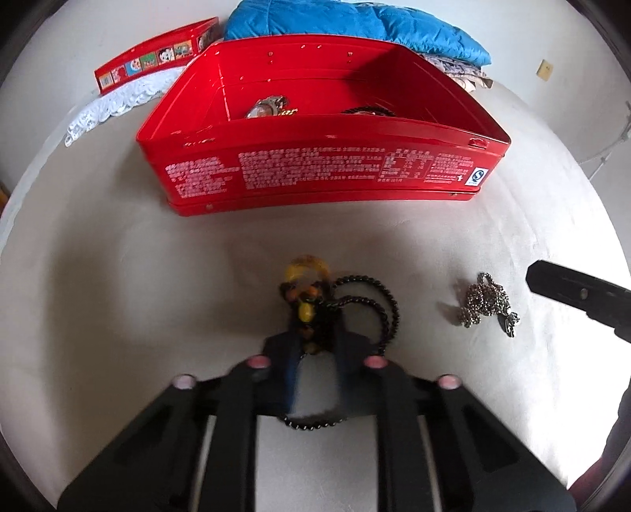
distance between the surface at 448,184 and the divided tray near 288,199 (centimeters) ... Not in this picture.
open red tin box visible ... Yes.
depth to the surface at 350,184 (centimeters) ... 14.7
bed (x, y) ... Can't see any bed.
